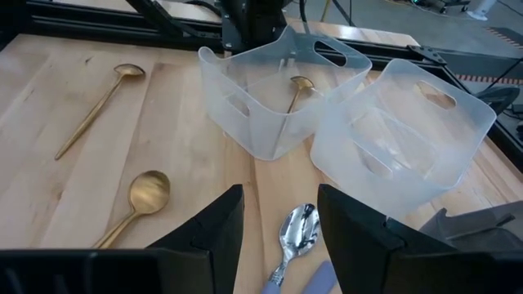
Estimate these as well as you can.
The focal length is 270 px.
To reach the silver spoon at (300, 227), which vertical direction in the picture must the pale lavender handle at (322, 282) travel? Up.
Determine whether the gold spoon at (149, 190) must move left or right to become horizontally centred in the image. Right.
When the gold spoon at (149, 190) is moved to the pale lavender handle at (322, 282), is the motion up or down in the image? Down.
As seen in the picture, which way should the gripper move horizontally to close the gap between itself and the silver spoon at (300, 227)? Right.
